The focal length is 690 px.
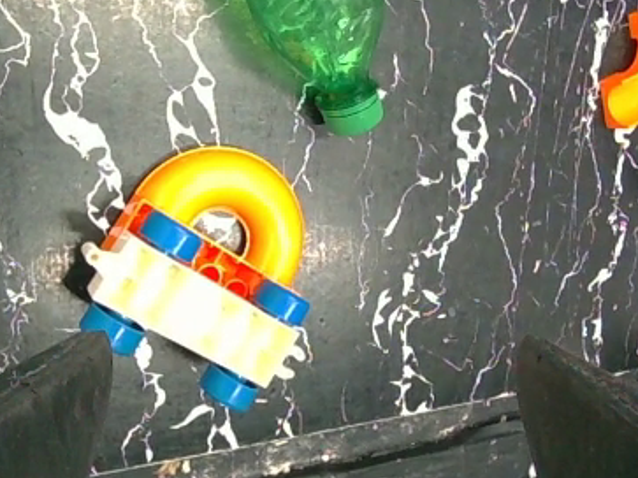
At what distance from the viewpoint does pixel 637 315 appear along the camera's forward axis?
503 millimetres

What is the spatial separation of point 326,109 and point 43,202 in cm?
14.0

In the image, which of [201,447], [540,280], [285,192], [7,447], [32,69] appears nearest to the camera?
[7,447]

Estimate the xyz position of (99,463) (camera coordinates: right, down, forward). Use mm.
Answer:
(-113, 116, 350)

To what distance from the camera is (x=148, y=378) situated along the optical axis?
13.85 inches

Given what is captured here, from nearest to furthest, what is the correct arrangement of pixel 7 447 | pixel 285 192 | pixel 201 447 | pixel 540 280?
pixel 7 447
pixel 285 192
pixel 201 447
pixel 540 280

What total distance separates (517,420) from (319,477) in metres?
0.155

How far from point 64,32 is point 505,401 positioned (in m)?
0.353

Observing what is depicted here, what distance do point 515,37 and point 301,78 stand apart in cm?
13.9

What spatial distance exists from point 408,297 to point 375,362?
0.144 feet

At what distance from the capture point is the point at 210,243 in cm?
32.8

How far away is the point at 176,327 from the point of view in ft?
1.009

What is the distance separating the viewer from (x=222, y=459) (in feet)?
1.262

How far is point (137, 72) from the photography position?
0.320 meters

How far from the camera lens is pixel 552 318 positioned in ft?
1.529

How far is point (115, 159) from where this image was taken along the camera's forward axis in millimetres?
323

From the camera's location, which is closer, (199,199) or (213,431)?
(199,199)

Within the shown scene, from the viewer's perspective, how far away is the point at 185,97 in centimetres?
33.1

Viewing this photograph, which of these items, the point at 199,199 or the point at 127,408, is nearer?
the point at 199,199

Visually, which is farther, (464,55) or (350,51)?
(464,55)

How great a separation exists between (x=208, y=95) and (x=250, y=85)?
2.2cm

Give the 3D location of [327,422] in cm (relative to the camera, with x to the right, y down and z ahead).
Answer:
(0.5, 10.9, 40.6)

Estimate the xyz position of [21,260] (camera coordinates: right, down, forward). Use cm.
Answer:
(-13.6, 1.0, 31.5)
